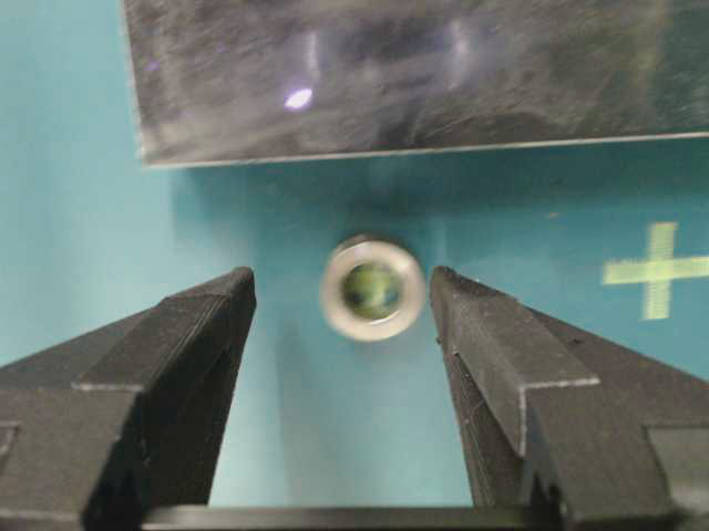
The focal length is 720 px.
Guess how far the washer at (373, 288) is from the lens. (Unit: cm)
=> 18.0 cm.
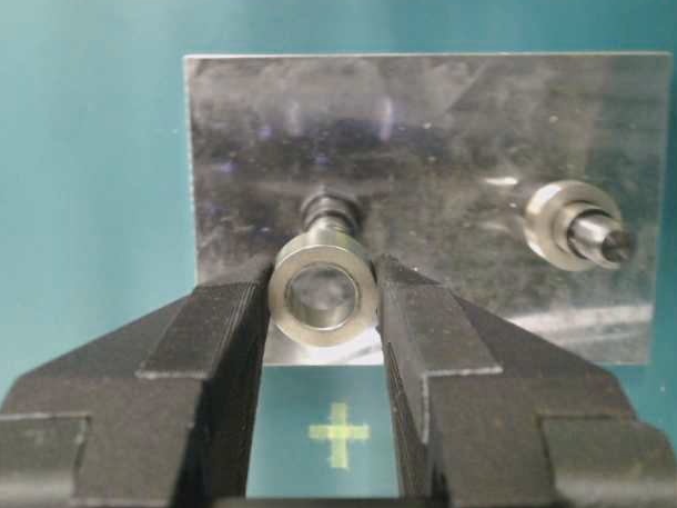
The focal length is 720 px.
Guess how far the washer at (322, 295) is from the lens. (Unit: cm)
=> 23.0 cm.
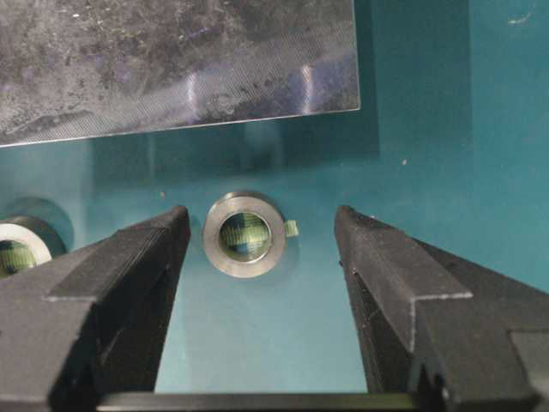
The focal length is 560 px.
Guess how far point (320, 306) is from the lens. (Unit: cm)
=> 17.8 cm.
